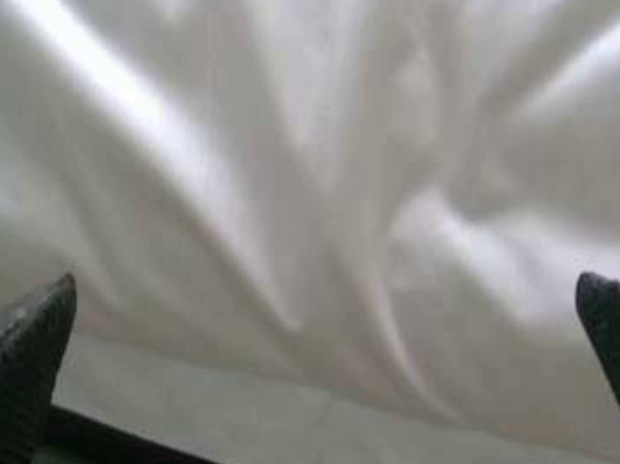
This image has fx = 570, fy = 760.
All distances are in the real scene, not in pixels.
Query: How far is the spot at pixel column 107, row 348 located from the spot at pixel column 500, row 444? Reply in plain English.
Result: My estimate is 18.7 centimeters.
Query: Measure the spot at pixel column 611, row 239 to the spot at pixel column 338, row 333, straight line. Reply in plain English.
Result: Straight line: 10.5 centimeters.
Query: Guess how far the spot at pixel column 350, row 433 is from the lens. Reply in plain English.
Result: Its depth is about 25.9 centimeters.
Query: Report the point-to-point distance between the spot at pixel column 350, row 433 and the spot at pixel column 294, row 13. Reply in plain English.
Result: roughly 13.9 centimeters
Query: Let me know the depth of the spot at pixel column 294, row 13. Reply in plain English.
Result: Somewhere near 22.2 centimeters.
